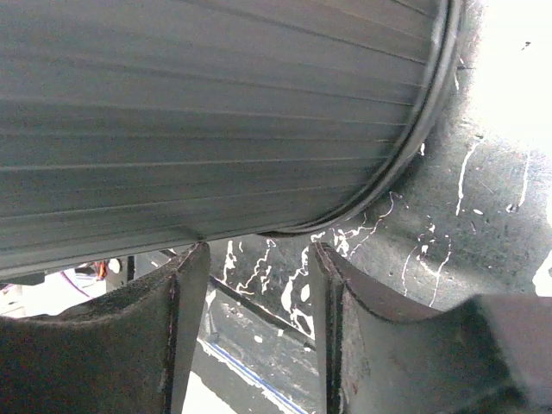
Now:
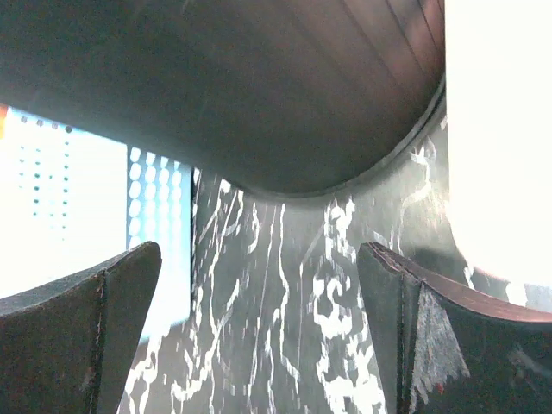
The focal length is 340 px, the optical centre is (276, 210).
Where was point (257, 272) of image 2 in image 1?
out of view
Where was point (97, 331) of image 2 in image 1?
on the gripper
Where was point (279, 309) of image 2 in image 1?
out of view
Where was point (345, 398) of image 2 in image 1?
out of view
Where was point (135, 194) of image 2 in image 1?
out of view
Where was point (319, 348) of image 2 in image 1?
out of view
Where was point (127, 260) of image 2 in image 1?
on the gripper
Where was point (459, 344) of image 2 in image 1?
on the gripper
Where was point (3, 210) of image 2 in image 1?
out of view
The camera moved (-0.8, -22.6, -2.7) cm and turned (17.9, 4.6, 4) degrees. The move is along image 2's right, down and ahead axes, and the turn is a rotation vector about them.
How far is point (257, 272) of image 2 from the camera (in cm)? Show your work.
In image 1: out of view, so can't triangulate
Depth ≈ 29.4 cm
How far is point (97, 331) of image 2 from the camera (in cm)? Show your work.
In image 1: it moves with the camera, so can't triangulate
Depth ≈ 9.5 cm
